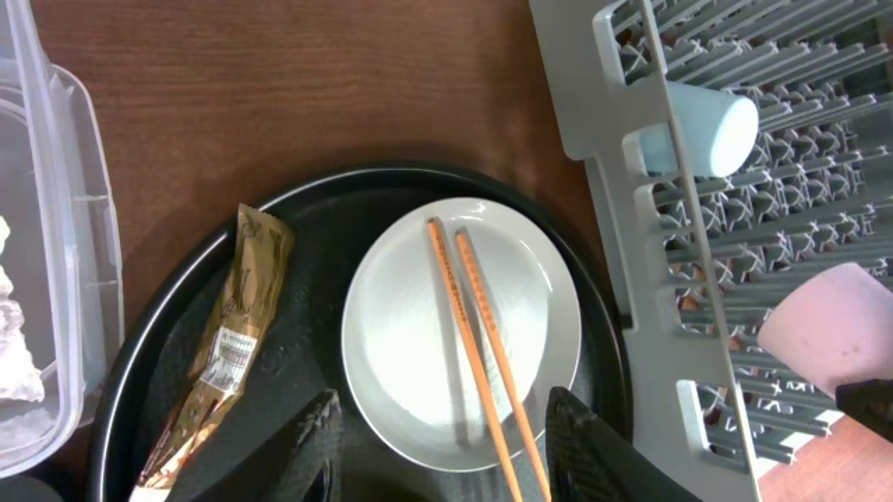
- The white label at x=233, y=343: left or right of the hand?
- In the photo, the white label at x=233, y=343 is found to the left of the gripper.
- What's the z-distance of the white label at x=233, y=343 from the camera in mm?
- The camera is separated from the white label at x=233, y=343 by 239 mm.
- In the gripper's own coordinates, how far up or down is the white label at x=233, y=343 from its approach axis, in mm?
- In the gripper frame, the vertical correction needed to align with the white label at x=233, y=343 is 77 mm down.
